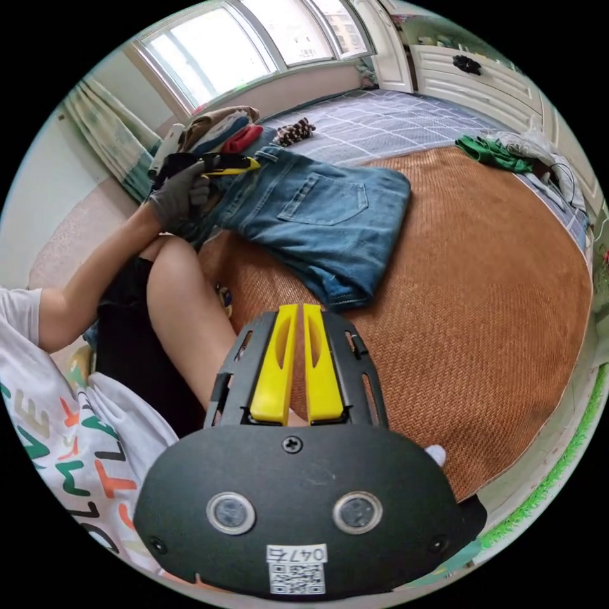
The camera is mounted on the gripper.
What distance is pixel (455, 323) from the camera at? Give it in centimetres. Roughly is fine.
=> 21
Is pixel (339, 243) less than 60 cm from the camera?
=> yep
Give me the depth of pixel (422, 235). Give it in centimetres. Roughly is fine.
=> 28
